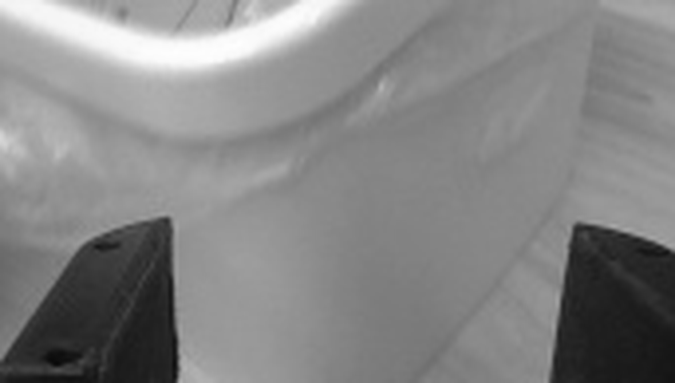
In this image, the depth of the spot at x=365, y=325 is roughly 8.5 inches.
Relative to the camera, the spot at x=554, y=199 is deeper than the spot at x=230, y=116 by 5.7 inches.
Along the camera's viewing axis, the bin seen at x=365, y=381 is 9.2 inches out.
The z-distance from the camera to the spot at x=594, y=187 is 11.8 inches.
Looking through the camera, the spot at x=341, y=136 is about 6.4 inches away.
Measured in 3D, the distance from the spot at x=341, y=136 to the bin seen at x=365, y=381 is 3.8 inches.
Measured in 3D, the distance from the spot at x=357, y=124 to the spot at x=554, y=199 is 5.6 inches.
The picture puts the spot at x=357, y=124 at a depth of 6.4 inches.
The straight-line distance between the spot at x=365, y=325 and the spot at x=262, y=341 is 1.1 inches.
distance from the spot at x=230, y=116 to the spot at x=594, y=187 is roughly 7.5 inches
